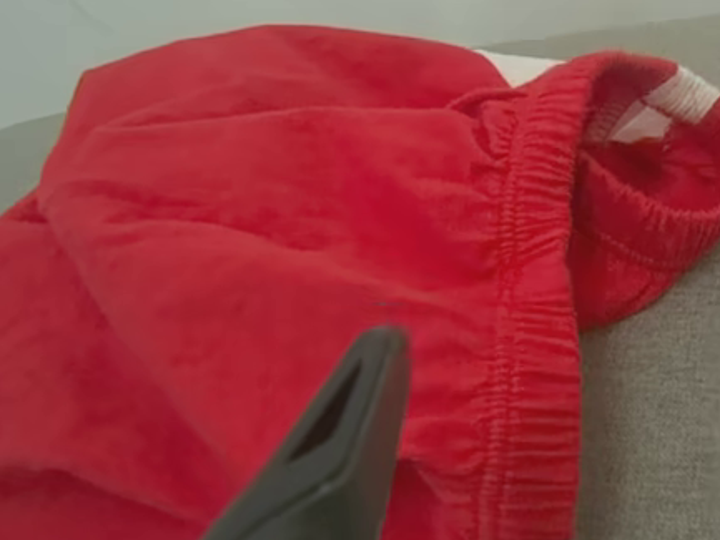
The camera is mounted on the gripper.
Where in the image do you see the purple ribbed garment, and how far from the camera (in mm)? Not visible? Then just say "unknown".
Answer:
unknown
